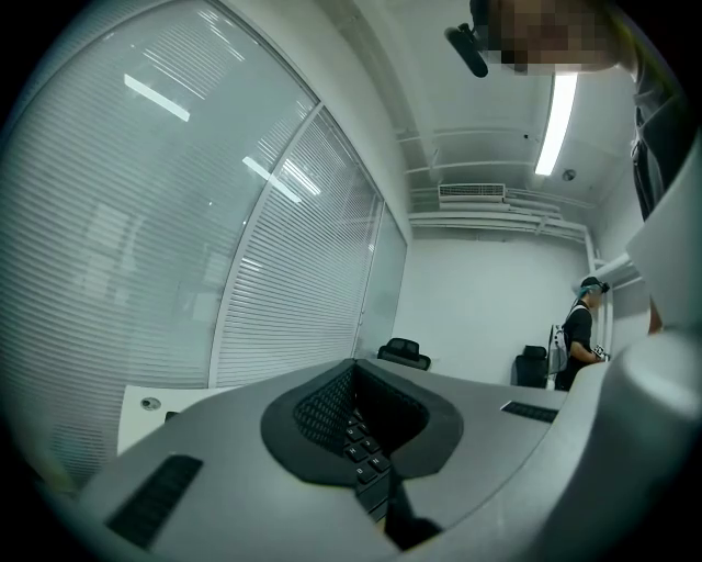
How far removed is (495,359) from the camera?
1.61 metres

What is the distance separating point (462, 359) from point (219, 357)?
2396 millimetres

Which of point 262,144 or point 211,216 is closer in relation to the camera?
point 211,216

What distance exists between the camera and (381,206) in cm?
152.0

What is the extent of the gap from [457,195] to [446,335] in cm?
179.2

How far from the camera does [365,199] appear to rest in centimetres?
129.1

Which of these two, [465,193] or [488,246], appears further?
[488,246]

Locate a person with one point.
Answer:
[578,345]

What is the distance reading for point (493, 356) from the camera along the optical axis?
1.63m

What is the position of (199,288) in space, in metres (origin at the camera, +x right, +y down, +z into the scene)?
(-0.516, 0.027, 0.439)

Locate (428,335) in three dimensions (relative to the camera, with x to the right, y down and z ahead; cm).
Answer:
(99.7, 72.7, 201.1)

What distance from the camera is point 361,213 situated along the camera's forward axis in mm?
1252

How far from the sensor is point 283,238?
71.5 centimetres

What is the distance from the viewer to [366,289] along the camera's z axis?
1421 millimetres

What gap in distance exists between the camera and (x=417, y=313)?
2143mm

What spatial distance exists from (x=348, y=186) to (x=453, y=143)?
1.81 m

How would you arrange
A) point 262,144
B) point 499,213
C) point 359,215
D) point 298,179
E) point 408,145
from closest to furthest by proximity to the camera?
point 262,144 < point 298,179 < point 359,215 < point 499,213 < point 408,145

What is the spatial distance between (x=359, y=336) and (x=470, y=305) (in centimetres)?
161.7
